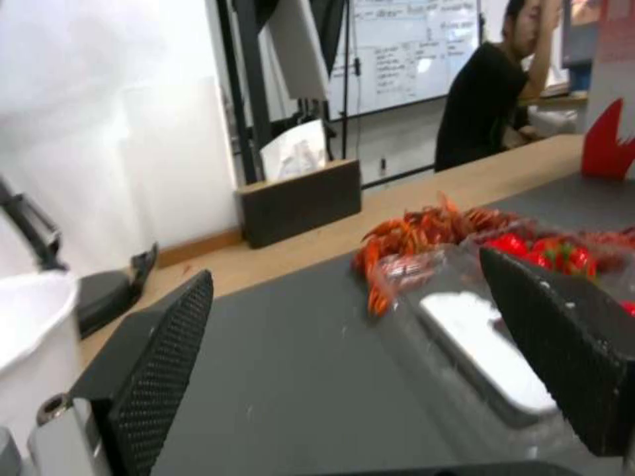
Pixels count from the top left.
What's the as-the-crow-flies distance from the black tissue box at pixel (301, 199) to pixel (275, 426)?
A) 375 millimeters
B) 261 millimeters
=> A
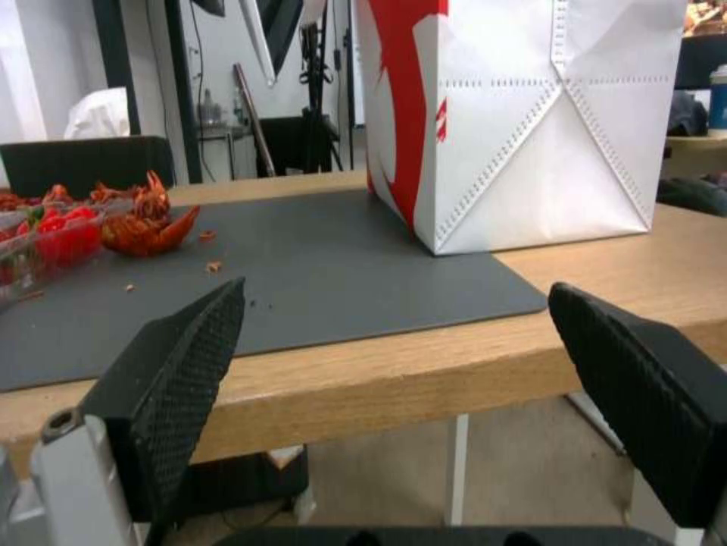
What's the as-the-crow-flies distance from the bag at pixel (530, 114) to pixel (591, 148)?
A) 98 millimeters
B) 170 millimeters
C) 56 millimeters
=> C
